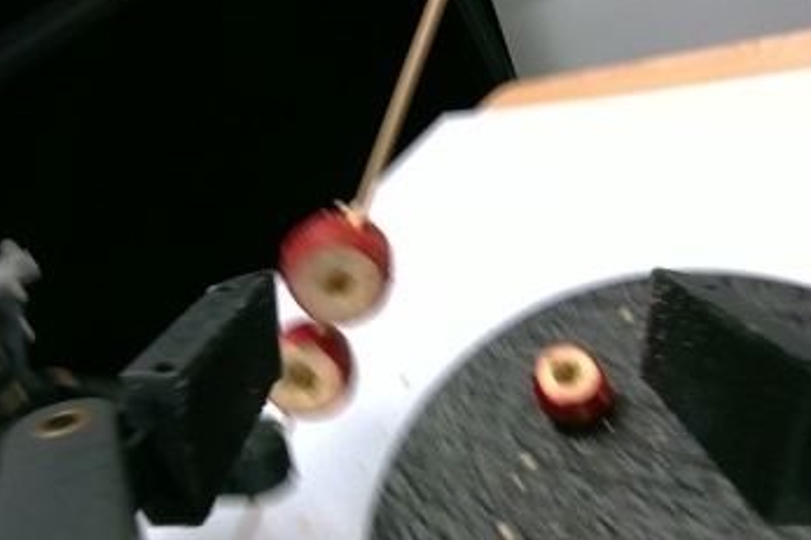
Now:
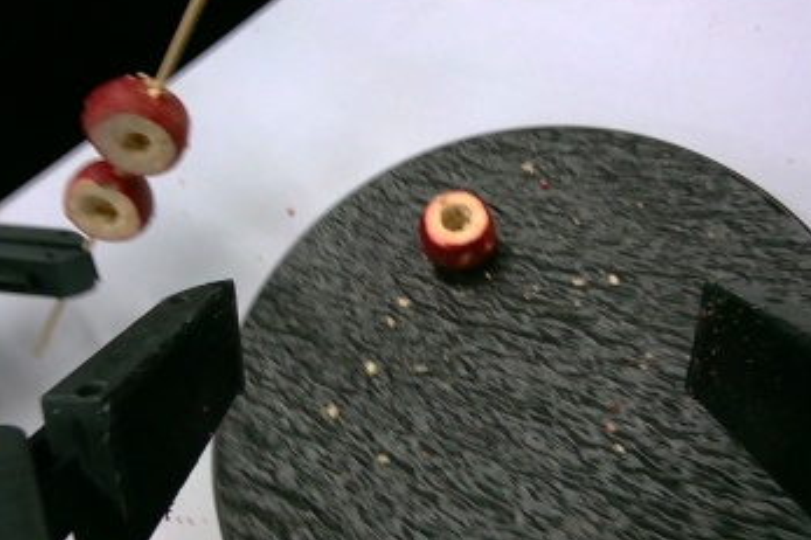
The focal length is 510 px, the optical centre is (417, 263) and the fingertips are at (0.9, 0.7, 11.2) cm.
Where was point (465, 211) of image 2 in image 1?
[575, 366]
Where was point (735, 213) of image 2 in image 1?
out of view
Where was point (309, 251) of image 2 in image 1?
[431, 418]
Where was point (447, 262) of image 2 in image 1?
[566, 419]
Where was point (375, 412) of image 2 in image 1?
out of view
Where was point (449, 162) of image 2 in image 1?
[549, 318]
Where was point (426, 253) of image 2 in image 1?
[543, 410]
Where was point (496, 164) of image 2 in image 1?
[594, 316]
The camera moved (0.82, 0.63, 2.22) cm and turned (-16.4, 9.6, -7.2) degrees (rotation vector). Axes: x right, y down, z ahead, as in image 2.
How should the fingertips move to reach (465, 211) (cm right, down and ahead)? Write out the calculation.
Match in image 1: (575, 366)
Lens distortion: small
With the camera's turn undone = (575, 366) rotated by (16.4, -9.6, 7.2) degrees = (478, 230)
Shift in y = 230 - 211 = 19 px
Pixels from centre = 230 - 263 = -33 px
Depth = (focal length * move down - pixels from centre * move ahead) / shift = (510 * 0.63 - (-33) * 2.22) / 19 = (321.3 - (-73.26)) / 19 = 394.56 / 19 = 20.8 cm
Right of the camera = (x - centre x) * depth / focal length = (465 - 417) * 20.8 / 510 = 2.0 cm
Down from the camera = (y - centre y) * depth / focal length = (211 - 263) * 20.8 / 510 = -2.1 cm
From the fingertips = (right, down, depth) - fingertips = (2.0, -2.1, 20.8) - (0.9, 0.7, 11.2) = (1.1, -2.8, 9.6) cm
If I closed now, would that point be between the fingertips? no
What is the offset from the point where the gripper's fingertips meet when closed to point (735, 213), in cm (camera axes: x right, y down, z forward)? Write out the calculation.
Match in image 1: out of view, so can't triangulate
Depth ~ 16.8 cm
Right of the camera = (x - centre x) * depth / focal length = (735 - 417) * 16.8 / 510 = 10.5 cm
Down from the camera = (y - centre y) * depth / focal length = (213 - 263) * 16.8 / 510 = -1.6 cm
From the fingertips = (right, down, depth) - fingertips = (10.5, -1.6, 16.8) - (0.9, 0.7, 11.2) = (9.6, -2.3, 5.6) cm
If I closed now, would that point be between the fingertips? no
